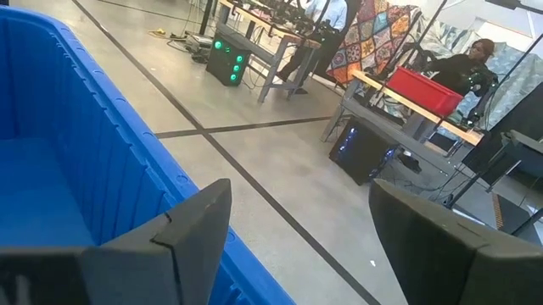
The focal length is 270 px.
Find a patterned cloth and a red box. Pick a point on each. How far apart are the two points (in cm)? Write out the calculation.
Patterned cloth: at (377, 29), depth ≈ 463.4 cm
Red box: at (427, 93), depth ≈ 233.3 cm
Difference in the image plane ≈ 167.2 cm
Depth difference = 463.4 - 233.3 = 230.1 cm
Straight-line distance = √(difference in the image plane² + depth difference²) = √(167.2² + 230.1²) = 284.4 cm
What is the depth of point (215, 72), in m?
3.36
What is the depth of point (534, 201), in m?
4.00
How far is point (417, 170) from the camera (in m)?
2.68
